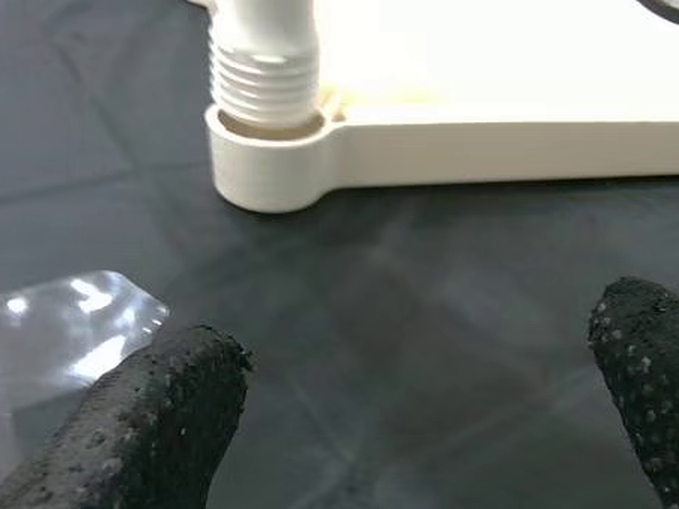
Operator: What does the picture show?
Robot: Two dark, rough-textured gripper fingers are over a dark grey surface, with a white plastic frame holding a ridged post behind them and a shiny clear piece of plastic at the left.
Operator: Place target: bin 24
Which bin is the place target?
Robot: Bin 24
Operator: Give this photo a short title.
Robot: White plastic part on dark surface
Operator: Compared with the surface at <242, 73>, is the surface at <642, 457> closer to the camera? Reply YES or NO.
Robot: YES
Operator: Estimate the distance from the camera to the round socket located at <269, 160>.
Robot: 260 millimeters
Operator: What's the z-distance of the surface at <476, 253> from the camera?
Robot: 276 millimeters
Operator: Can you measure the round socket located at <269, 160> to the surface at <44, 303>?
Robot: 103 millimeters
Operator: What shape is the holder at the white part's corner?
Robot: A round ring
